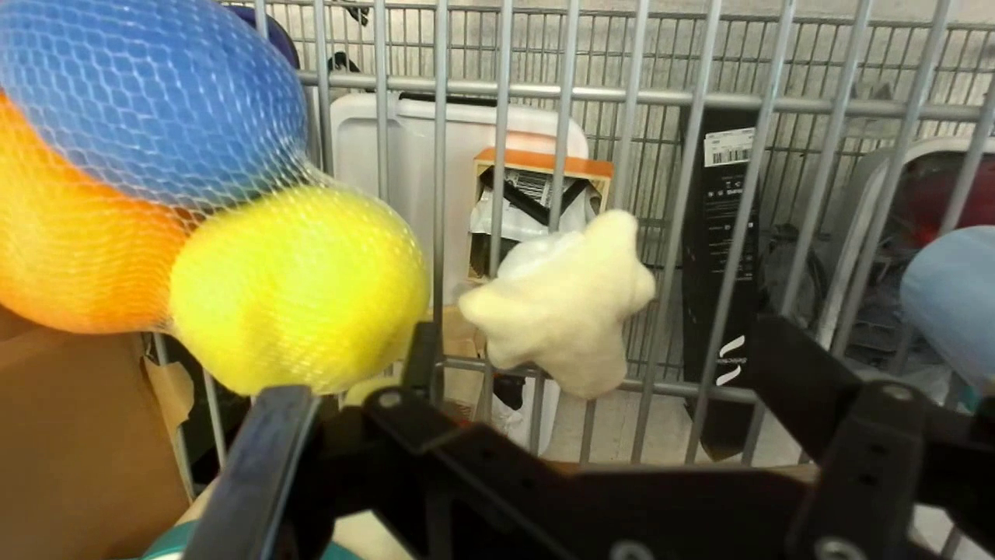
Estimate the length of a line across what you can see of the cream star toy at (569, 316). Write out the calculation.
Real size ≈ 5.9 cm
Endpoints: (485, 348), (655, 284)
Size in the image = sqrt((655 - 485)^2 + (348 - 284)^2) = 182 px
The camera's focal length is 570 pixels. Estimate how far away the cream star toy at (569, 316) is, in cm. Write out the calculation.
Distance from the camera = focal length * real size / size in the image = 570 * 5.9 / 182 = 18.5 cm
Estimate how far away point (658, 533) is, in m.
0.073
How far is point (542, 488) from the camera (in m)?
0.082
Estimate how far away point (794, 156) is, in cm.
77.7
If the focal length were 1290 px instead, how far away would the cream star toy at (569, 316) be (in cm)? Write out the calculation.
Distance from the camera = focal length * real size / size in the image = 1290 * 5.9 / 182 = 41.8 cm
